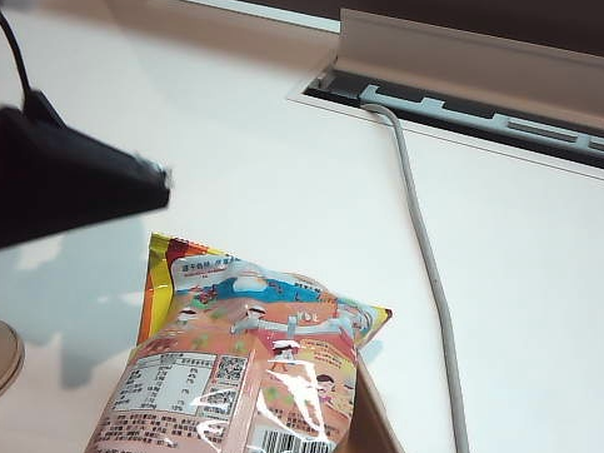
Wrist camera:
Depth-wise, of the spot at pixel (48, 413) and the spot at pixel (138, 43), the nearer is the spot at pixel (48, 413).
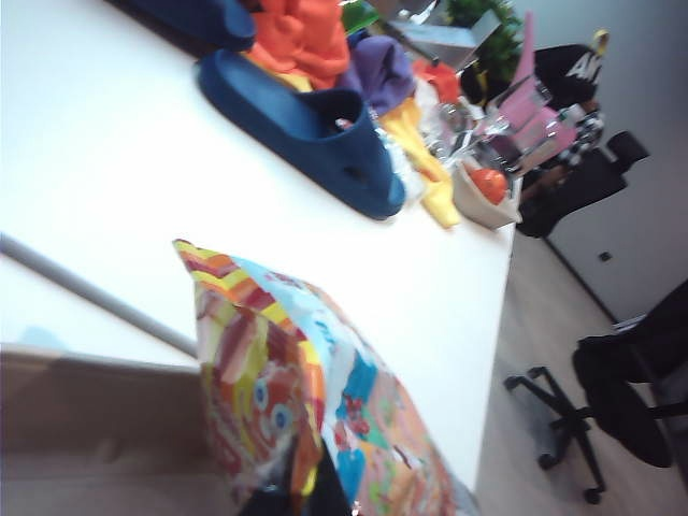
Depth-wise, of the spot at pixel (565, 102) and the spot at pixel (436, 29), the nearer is the spot at pixel (436, 29).
